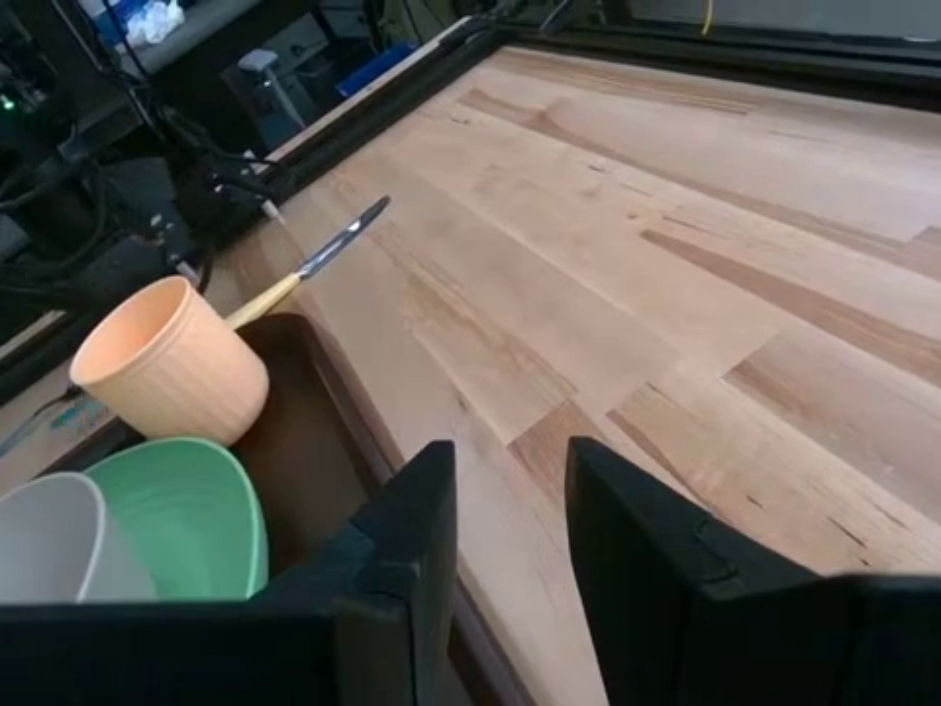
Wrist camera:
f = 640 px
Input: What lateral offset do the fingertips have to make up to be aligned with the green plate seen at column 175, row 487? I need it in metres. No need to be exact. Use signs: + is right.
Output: -0.17
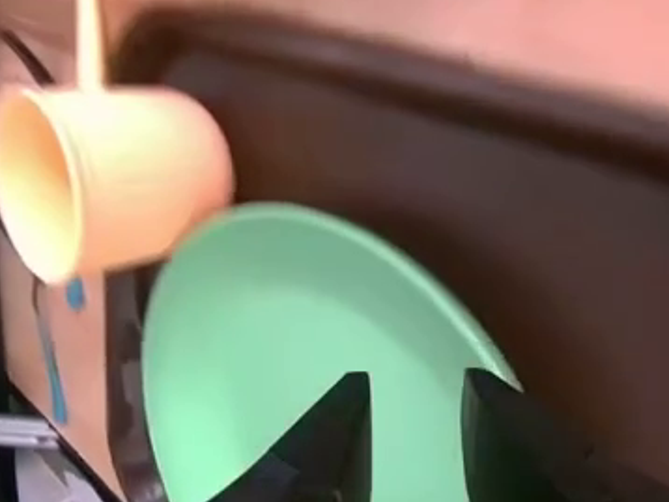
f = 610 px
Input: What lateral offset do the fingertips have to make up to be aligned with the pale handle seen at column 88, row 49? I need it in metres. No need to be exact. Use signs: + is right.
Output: -0.18
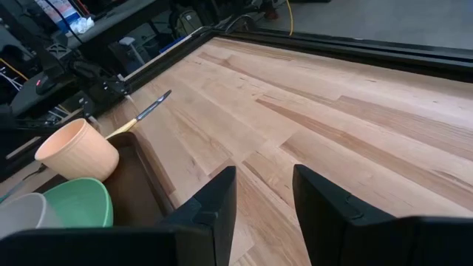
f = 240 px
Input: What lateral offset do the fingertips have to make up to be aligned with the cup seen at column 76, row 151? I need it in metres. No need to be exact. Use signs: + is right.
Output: -0.25
